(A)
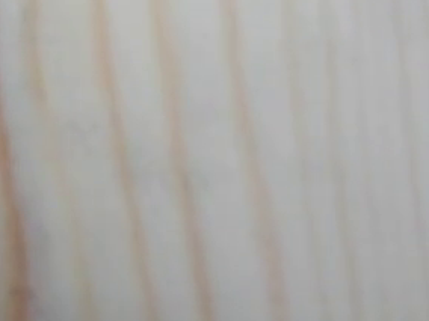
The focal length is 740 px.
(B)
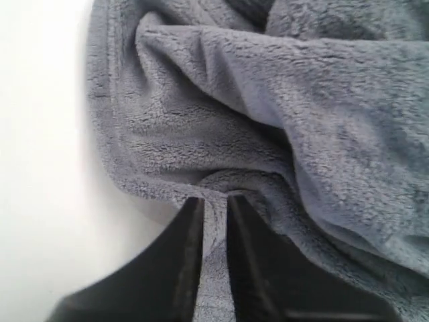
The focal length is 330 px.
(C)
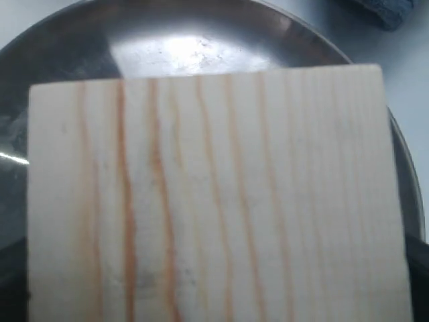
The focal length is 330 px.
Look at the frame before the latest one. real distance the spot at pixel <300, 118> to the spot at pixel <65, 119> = 16.6 cm
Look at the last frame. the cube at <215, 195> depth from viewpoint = 6.0 cm
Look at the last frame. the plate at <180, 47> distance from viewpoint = 20.7 cm
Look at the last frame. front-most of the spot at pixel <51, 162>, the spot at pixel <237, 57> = the spot at pixel <51, 162>
